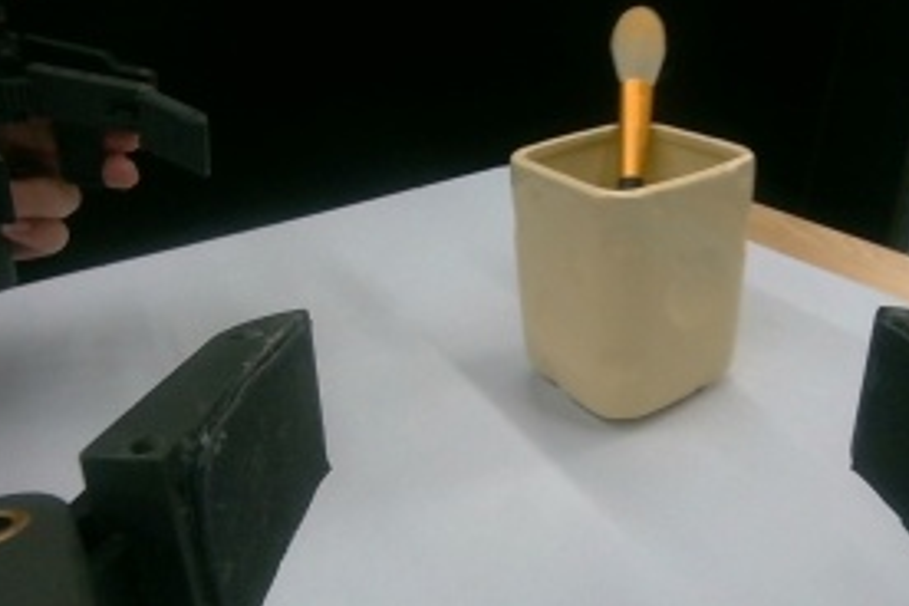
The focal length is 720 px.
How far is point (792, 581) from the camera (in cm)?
24.8
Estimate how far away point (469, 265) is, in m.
0.49
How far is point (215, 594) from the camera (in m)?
0.07
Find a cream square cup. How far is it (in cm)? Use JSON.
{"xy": [630, 255], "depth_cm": 27.5}
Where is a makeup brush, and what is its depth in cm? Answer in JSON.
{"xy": [640, 34], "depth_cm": 33.3}
